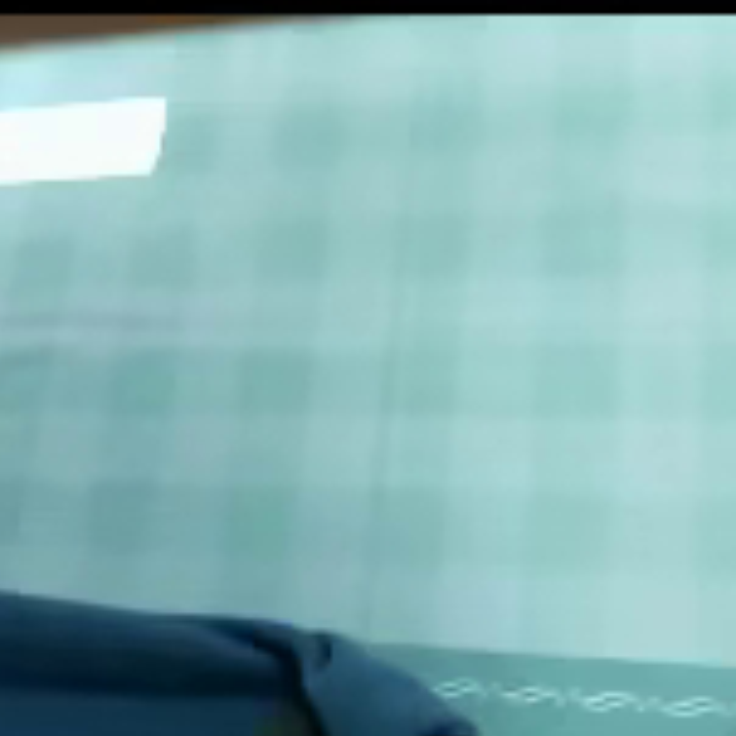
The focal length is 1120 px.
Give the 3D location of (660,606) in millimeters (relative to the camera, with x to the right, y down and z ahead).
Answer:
(135, 110, 510)

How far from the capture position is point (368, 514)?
1.847ft

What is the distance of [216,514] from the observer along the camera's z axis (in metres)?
0.583

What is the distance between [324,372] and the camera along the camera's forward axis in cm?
60.0

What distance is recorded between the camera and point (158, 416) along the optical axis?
2.014ft

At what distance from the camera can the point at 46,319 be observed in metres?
0.657

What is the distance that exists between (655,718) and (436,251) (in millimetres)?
267

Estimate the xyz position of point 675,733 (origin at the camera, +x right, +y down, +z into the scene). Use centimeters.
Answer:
(13.6, 16.2, 48.4)

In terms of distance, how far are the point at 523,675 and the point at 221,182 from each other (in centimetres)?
33.2

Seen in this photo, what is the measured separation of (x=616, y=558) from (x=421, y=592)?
3.72 inches

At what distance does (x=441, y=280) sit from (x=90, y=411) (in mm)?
209

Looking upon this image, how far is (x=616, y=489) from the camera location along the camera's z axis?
1.760ft

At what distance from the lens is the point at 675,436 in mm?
540

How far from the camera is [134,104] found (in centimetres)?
70.2

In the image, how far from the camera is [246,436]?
59.7 centimetres

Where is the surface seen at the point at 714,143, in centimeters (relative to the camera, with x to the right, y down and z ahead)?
(17.7, -11.4, 59.4)

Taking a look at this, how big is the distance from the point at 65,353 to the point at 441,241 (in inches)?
8.82

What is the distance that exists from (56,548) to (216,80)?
29.7 cm
